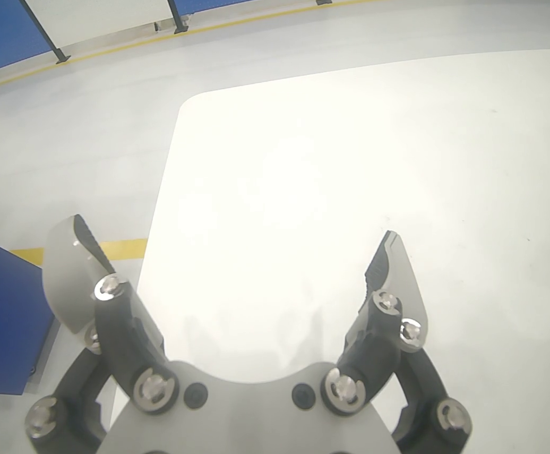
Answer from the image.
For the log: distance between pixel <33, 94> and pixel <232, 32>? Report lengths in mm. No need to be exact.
2186 mm
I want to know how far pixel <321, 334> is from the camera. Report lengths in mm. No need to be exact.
245 mm
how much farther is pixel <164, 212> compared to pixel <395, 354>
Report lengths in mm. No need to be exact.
274 mm
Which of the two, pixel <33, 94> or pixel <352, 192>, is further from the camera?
pixel <33, 94>
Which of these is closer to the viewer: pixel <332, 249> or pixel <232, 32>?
pixel <332, 249>
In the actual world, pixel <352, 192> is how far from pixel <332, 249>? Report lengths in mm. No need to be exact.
90 mm
